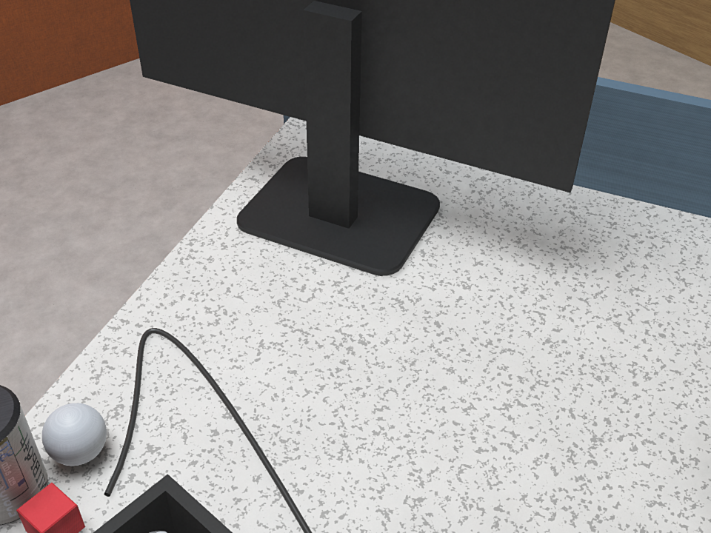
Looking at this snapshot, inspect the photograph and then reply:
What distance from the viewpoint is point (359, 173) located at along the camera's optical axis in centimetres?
112.5

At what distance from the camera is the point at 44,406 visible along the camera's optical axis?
0.843m

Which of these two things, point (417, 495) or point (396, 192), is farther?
point (396, 192)

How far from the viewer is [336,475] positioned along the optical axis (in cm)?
78.7

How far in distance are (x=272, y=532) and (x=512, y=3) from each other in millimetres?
530

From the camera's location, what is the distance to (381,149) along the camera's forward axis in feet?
3.890

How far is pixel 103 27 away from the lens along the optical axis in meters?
2.975

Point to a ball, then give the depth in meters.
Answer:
(74, 434), 0.757 meters

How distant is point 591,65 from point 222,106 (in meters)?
2.225

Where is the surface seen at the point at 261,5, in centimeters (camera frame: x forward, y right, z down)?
(92.7, -10.2, -28.3)

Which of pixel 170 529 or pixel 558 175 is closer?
pixel 170 529

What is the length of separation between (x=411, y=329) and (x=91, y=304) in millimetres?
1449

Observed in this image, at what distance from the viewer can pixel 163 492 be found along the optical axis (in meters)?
0.685

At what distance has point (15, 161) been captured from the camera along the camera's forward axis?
2.642 meters

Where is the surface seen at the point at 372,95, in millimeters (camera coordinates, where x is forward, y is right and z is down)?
(937, 18, -187)

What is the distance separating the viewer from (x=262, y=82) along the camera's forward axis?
993 millimetres

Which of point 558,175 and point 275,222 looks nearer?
point 558,175

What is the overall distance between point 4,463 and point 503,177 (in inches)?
28.10
